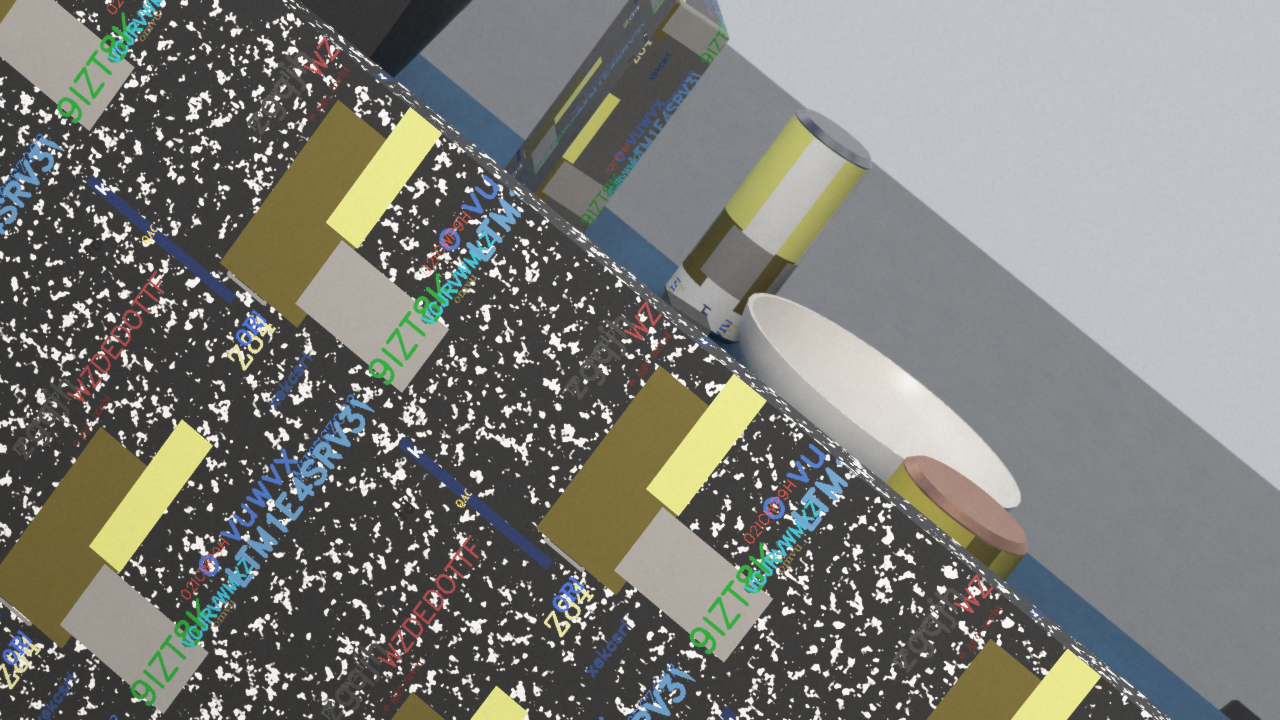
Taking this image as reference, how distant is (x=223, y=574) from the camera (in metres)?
2.012

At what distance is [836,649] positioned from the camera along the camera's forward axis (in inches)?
76.50

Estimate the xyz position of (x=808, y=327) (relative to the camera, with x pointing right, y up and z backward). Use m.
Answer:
(0.095, 0.018, -2.888)

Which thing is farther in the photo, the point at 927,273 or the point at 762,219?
the point at 927,273

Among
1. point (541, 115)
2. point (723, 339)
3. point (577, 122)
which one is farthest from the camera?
point (541, 115)

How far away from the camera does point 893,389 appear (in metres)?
2.907

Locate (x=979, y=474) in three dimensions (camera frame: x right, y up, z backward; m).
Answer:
(0.190, -0.064, -2.872)

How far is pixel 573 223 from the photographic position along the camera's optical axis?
8.877ft

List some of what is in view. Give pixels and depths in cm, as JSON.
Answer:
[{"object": "can", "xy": [771, 221], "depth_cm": 286.9}]

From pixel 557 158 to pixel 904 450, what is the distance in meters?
0.313

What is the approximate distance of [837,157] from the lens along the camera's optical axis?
9.377 ft

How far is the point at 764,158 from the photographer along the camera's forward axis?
2881 mm

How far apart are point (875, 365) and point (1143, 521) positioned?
3.538 meters

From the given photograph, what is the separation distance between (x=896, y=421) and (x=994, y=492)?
0.265ft

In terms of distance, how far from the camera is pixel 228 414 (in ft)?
6.584

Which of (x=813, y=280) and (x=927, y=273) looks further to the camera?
(x=927, y=273)

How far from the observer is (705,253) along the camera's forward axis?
2887 millimetres

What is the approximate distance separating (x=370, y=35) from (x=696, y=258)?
1.776 feet
